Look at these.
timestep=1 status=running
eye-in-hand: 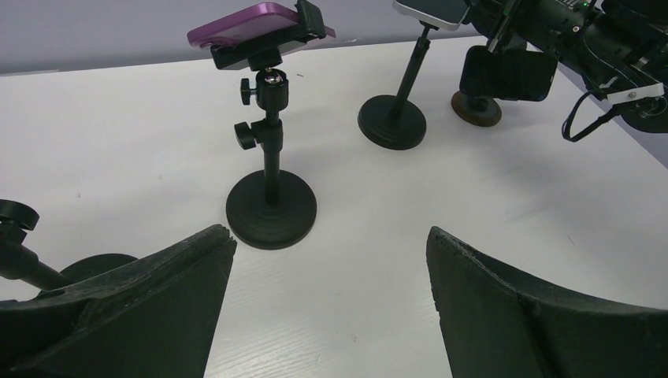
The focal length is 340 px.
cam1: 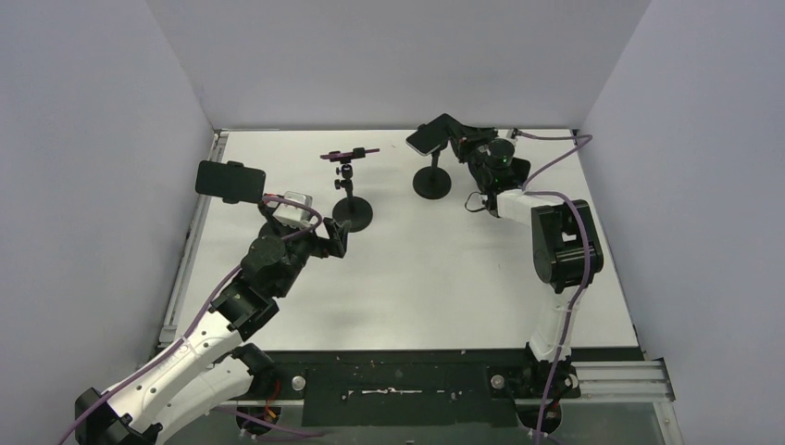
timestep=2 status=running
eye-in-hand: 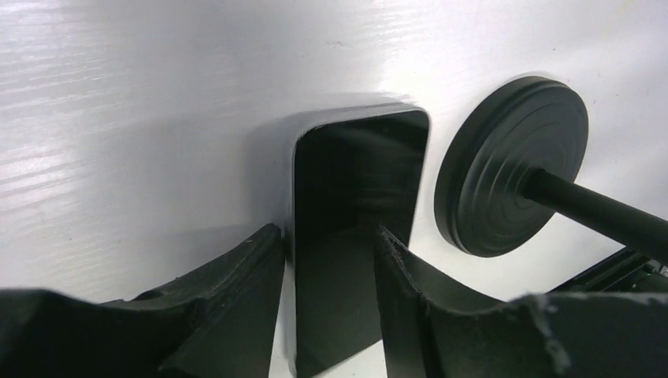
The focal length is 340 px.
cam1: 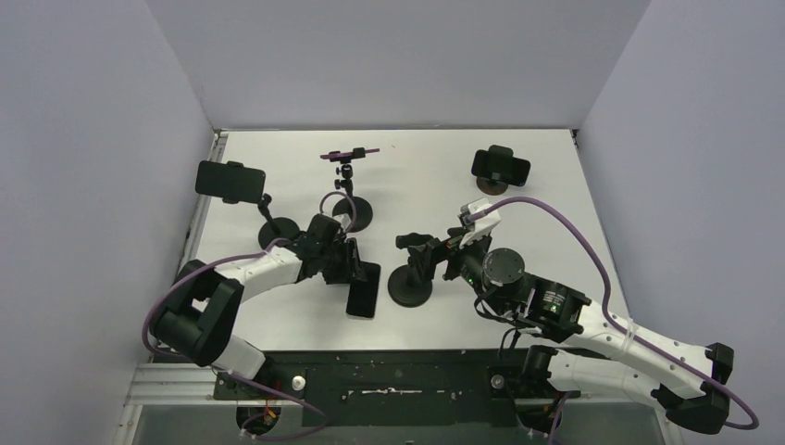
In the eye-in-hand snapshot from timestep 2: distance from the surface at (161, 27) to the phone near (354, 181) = 89 mm
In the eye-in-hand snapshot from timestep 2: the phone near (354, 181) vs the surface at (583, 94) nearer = The phone near (354, 181)
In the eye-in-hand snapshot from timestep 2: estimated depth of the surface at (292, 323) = 170 mm
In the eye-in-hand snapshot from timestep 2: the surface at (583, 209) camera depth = 170 mm
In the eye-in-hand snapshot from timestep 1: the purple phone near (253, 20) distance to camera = 217 mm
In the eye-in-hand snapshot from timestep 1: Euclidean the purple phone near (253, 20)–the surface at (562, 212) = 510 mm
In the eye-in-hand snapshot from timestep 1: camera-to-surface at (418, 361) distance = 360 mm
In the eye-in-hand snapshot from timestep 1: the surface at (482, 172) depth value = 533 mm
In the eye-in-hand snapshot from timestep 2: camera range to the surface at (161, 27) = 101 mm
